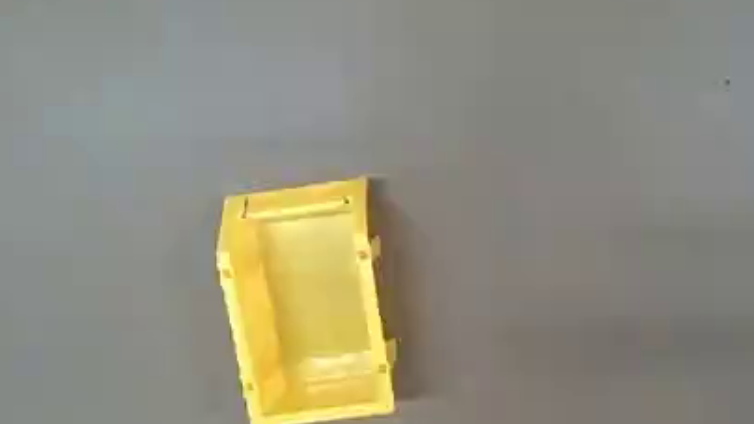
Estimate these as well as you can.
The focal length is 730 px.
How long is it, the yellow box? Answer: roughly 188 mm
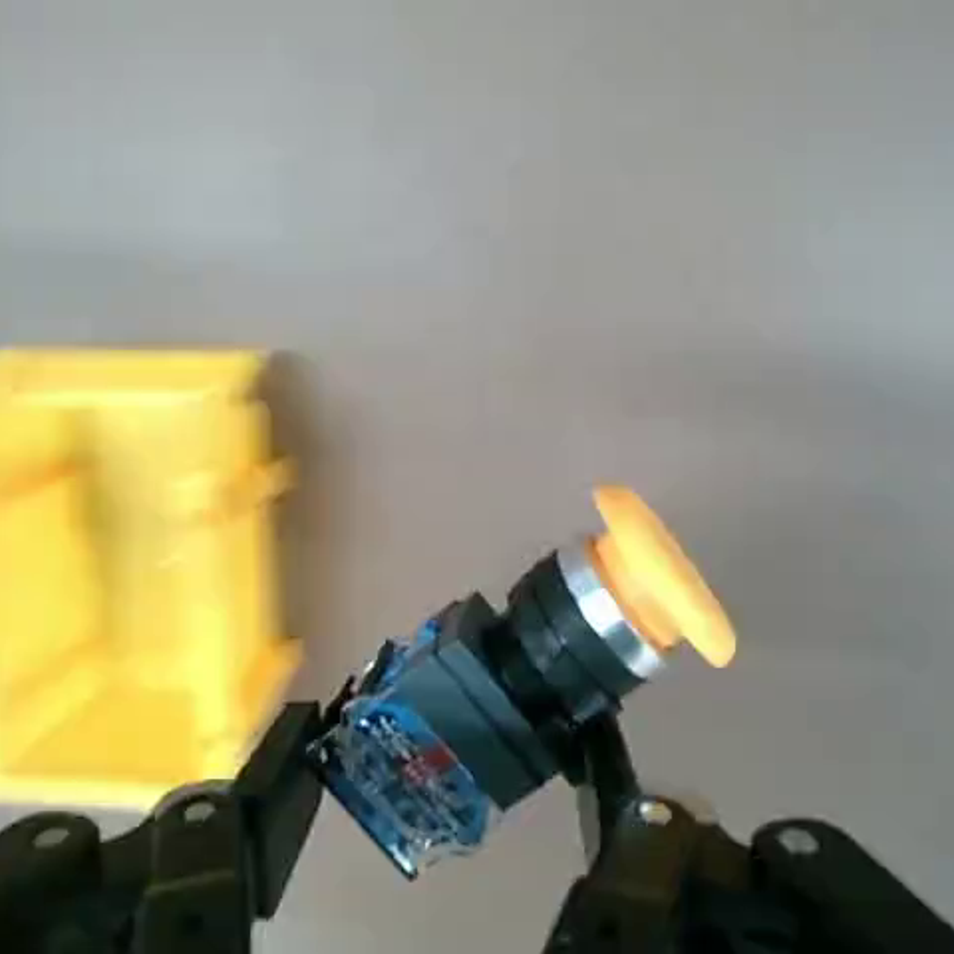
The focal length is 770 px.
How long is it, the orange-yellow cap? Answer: roughly 35 mm
